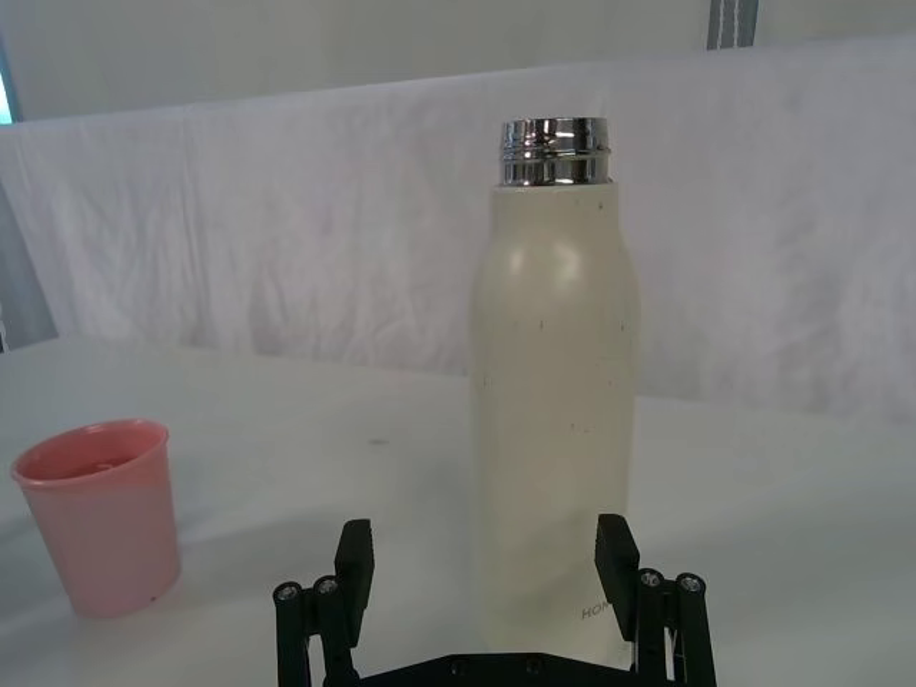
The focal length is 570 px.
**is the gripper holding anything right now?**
no, its black fingers are open and don't appear to be gripping anything.

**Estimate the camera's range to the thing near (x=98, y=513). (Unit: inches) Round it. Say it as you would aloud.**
Ten inches.

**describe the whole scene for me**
a tall cream bottle with a shiny metal neck stands on a white table, with a pink cup off to the left. a white cloth hangs behind the table, and black gripper fingers reach in from the bottom of the view.

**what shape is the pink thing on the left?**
it's a round, open-topped shape that gets narrower toward the bottom.

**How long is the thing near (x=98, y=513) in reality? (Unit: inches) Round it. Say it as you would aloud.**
Four inches.

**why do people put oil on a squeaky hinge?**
oil cuts down the friction between the moving parts, so they turn smoothly and quietly.

